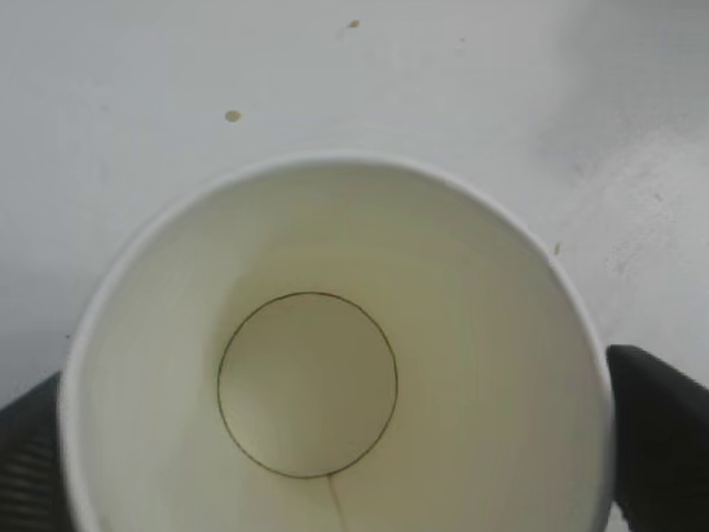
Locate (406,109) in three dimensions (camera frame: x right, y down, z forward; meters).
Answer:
(0.018, -0.055, 0.233)

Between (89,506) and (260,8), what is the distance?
19.5 centimetres

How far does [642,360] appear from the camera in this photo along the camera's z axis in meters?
0.111

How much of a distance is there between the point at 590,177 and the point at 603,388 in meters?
0.135

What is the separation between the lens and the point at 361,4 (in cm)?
24.1

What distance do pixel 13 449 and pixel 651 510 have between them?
93mm

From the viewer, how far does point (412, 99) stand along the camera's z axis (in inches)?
9.19

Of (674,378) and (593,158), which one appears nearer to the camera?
(674,378)

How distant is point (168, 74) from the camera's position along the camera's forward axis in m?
0.236

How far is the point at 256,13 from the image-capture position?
24.1cm

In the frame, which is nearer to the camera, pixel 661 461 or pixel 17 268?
pixel 661 461

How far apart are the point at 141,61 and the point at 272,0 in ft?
0.170

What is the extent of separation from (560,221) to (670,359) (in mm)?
57

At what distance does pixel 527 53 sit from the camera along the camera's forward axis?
9.38 inches

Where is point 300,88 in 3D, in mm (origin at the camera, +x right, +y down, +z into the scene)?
(-19, -63, 235)

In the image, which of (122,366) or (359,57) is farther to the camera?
(359,57)

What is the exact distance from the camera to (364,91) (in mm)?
234

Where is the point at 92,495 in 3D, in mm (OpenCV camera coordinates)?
(-35, 31, 93)

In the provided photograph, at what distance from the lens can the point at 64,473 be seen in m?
0.093

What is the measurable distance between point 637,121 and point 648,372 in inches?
6.04

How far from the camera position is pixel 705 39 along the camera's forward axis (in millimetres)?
239
